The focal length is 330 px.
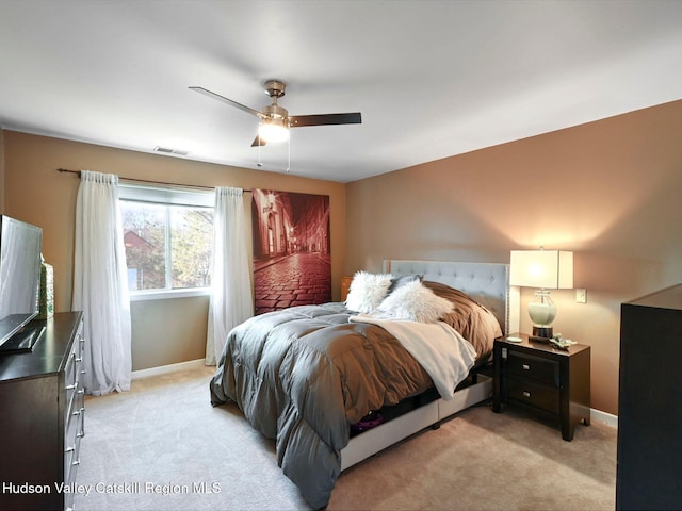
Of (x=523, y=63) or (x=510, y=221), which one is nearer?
(x=523, y=63)

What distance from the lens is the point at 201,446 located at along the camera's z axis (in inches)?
93.3

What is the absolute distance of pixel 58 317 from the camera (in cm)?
240

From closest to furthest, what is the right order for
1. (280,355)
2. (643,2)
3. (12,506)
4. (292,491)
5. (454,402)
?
(12,506) → (643,2) → (292,491) → (280,355) → (454,402)

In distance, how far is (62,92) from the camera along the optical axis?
2.29 m

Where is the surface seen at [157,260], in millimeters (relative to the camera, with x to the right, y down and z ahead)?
(-2195, 57, 3885)

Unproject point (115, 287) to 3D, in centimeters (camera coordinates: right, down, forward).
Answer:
(-237, 34, 342)

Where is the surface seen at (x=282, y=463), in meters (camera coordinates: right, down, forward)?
(-0.35, 1.26, 1.97)

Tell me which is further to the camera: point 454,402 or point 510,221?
point 510,221

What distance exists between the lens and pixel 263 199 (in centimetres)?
450

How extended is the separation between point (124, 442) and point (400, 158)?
381 cm

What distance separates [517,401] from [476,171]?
234 centimetres

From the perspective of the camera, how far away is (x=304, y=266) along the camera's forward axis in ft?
16.0

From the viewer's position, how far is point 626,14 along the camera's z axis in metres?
1.53

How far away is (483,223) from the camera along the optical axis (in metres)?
3.57

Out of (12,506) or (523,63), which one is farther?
(523,63)

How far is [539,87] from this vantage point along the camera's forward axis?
87.8 inches

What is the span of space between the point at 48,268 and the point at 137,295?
1.27 meters

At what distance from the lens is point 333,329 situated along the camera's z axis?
93.4 inches

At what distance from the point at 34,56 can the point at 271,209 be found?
2842mm

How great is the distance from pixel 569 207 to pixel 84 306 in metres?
4.70

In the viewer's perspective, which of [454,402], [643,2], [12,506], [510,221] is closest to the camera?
[12,506]

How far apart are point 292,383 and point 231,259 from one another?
2.48 m
